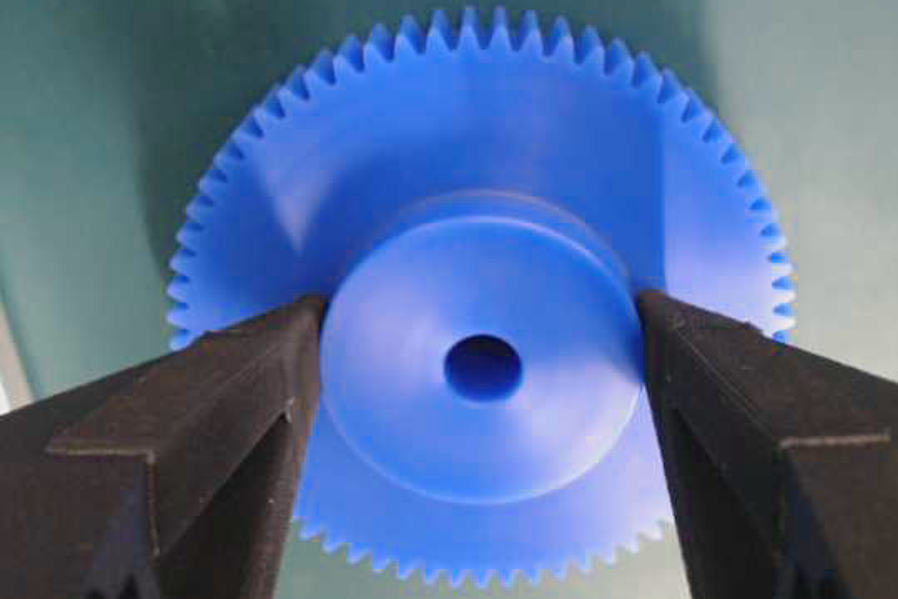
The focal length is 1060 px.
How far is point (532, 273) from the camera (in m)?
0.15
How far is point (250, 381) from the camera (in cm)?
13.1
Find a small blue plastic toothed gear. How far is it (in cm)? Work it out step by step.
Pixel: (483, 375)
Edge pixels: (322, 52), (654, 535)
Size in pixels = sqrt((654 - 322)**2 + (535 - 52)**2) = 586 px
Real size ~ 9.6 cm
Distance from the camera = focal length * real size / size in pixels = 1060 * 9.6 / 586 = 17.4 cm
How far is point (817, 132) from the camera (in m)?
0.18
